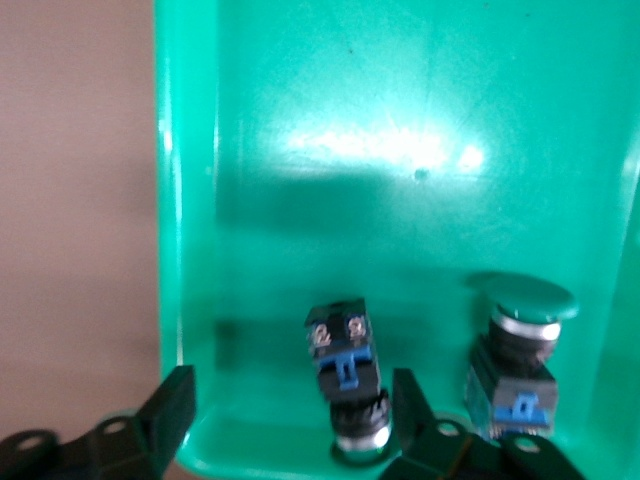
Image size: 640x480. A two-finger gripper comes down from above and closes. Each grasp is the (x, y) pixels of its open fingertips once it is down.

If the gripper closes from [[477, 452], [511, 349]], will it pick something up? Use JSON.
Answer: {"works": false, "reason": "finger_hits_object"}

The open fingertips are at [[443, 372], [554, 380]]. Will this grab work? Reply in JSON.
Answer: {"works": true}

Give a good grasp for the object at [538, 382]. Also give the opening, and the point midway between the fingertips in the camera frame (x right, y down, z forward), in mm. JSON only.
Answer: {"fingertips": [[436, 337], [569, 348]], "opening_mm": 67, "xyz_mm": [92, 52, 197]}

